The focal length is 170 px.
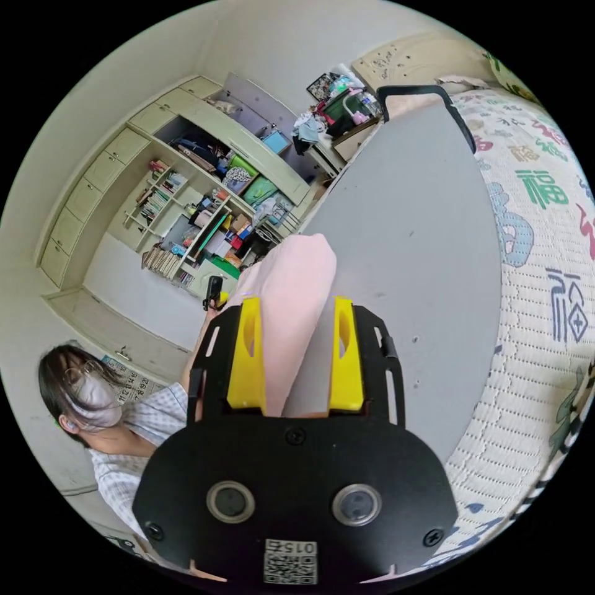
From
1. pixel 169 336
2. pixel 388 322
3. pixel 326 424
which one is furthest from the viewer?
pixel 169 336

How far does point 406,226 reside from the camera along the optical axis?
197mm

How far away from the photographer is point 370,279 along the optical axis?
19.5 cm

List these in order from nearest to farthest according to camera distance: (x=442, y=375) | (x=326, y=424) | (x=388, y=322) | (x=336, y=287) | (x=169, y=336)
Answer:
(x=326, y=424) → (x=442, y=375) → (x=388, y=322) → (x=336, y=287) → (x=169, y=336)

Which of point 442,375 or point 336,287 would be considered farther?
point 336,287

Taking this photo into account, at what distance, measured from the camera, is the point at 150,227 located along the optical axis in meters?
1.69

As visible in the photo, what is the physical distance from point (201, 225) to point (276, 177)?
3.754 feet

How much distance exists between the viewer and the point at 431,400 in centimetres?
9.3

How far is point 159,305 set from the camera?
6.747 feet

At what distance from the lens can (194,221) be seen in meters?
1.81

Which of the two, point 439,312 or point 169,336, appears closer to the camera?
point 439,312

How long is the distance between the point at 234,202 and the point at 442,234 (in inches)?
87.26

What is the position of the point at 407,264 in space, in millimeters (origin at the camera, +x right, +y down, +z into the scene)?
(122, -39, 170)

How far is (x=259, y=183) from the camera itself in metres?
1.92

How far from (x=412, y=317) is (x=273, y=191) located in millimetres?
2388

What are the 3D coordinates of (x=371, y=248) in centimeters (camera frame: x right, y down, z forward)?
(10.1, -6.9, 22.1)

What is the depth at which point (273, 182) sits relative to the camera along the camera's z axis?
1933 millimetres

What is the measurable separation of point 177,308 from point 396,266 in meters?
2.79

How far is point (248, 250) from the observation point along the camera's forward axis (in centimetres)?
239.0

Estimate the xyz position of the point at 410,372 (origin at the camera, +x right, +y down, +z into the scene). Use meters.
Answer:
(0.087, 0.057, 0.111)

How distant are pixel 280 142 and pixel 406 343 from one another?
285.4 cm

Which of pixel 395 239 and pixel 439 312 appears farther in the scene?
pixel 395 239

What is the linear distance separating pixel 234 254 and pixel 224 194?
82.0 cm
